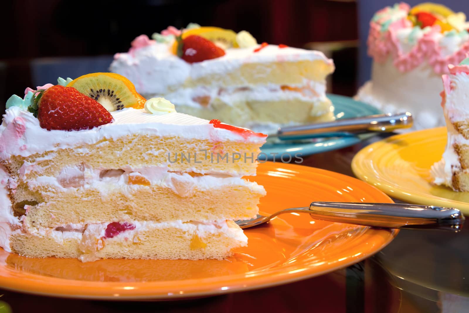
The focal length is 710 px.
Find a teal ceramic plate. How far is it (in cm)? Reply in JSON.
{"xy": [321, 143], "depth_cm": 49.7}
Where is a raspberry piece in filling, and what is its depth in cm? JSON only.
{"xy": [117, 228], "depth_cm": 36.5}
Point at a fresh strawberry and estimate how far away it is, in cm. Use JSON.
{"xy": [69, 110], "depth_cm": 34.4}
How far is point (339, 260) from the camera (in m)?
0.30
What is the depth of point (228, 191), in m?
0.36
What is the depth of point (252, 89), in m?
0.62
